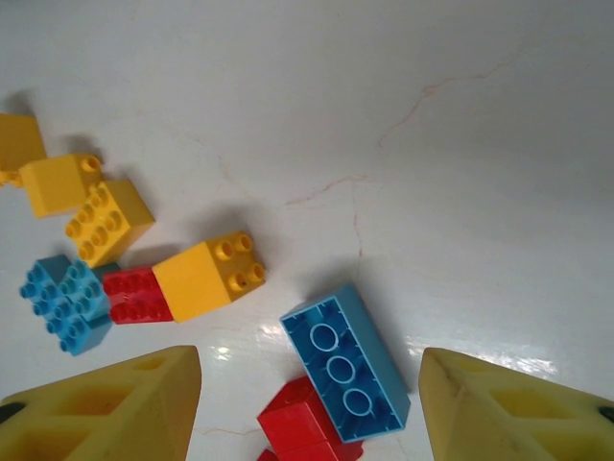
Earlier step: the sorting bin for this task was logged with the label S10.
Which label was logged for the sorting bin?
Label S10
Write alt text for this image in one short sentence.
Yellow, blue and red toy bricks lie scattered on a pale surface in front of a gripper.
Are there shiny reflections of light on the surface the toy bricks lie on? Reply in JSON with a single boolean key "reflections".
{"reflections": true}
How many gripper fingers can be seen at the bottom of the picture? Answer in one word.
Two
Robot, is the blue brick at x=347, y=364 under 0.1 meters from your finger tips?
Yes
